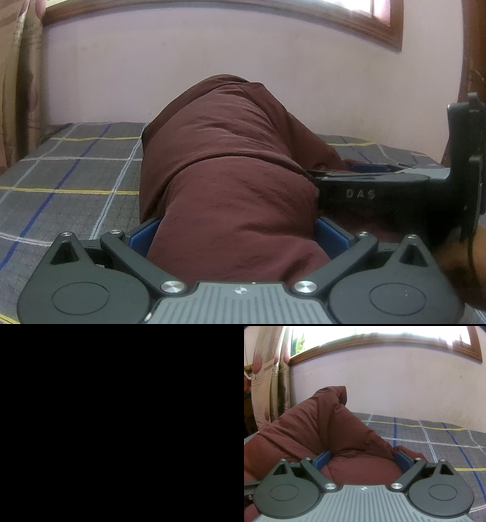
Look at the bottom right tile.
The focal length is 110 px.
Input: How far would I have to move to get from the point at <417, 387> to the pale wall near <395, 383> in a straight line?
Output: Approx. 9.8 cm.
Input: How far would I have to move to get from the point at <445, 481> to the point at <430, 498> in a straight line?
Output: Approx. 1.9 cm.
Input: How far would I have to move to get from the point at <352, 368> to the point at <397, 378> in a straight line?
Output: Approx. 21.1 cm.
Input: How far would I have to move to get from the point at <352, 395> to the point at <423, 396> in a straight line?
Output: Approx. 32.9 cm.
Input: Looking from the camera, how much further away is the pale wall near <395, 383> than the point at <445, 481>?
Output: Approx. 39.7 cm.
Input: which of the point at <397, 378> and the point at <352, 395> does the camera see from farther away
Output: The point at <352, 395>.
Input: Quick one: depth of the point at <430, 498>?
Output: Approx. 4.2 cm.
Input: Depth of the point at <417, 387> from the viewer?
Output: Approx. 42.7 cm.
